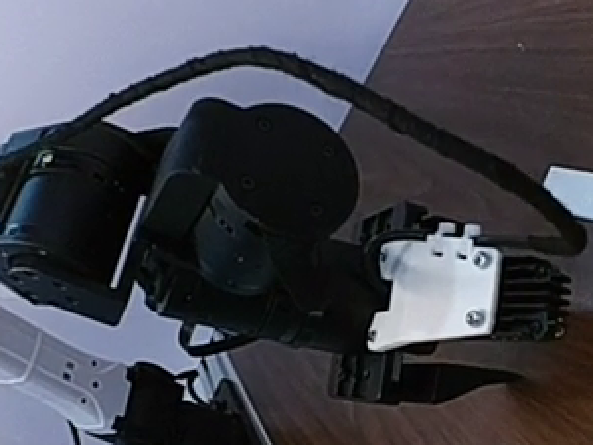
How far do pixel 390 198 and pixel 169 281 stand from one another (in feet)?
1.100

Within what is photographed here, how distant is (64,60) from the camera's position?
0.730 metres

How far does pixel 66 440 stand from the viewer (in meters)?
0.824

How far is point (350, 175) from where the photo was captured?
249mm

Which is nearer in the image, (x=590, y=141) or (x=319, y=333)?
(x=319, y=333)

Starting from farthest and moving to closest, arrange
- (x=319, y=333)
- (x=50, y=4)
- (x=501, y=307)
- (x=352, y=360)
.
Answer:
(x=50, y=4), (x=352, y=360), (x=319, y=333), (x=501, y=307)

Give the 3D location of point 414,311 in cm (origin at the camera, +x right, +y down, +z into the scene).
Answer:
(5.2, 4.0, 29.5)

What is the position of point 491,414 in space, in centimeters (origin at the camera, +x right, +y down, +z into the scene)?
(11.3, 11.3, 37.2)

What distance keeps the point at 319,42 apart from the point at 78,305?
0.585 m

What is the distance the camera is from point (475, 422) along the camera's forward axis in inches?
15.02

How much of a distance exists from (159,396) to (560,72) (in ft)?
1.447

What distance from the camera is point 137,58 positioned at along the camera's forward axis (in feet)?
2.467

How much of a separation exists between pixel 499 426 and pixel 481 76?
0.305m

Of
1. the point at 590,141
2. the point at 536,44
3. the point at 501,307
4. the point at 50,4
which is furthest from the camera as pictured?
the point at 50,4

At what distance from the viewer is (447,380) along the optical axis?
324 mm

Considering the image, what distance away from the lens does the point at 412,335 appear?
293mm

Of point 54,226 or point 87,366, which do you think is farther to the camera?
point 87,366

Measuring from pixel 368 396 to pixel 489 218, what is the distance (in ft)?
0.613

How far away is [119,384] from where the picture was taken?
569 millimetres

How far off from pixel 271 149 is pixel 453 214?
0.284 metres

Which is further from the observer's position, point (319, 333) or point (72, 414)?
point (72, 414)

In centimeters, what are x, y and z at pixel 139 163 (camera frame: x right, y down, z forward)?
(-7.1, -2.7, 29.8)

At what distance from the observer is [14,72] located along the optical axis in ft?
2.354
